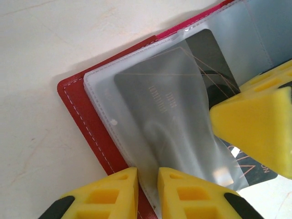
Horizontally, the frosted plastic sleeve at column 105, row 96 is offset from the gripper to the left.
Before approaching the dark card at column 159, row 109, the arm must first move 1 cm to the right and 3 cm up.
Straight-line range from the fingertips to the holder at column 80, row 118: 5 cm.
The gripper's vertical error to the frosted plastic sleeve at column 105, row 96, expressed in its own frame, is 4 cm up.
